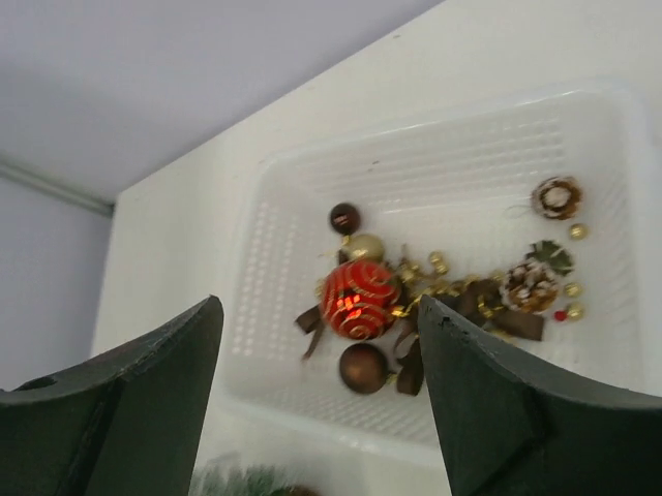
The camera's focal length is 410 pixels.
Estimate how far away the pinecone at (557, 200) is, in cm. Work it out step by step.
Actual span ≈ 3.6 cm
Endpoints: (557, 177), (557, 219)
Span in the image = 219 - 177 = 42 px
Distance from the camera = focal length · actual span / span in the image = 410 · 3.6 / 42 = 35.1 cm
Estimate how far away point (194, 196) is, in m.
0.678
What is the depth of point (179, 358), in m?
0.103
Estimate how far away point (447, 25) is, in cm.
48.9
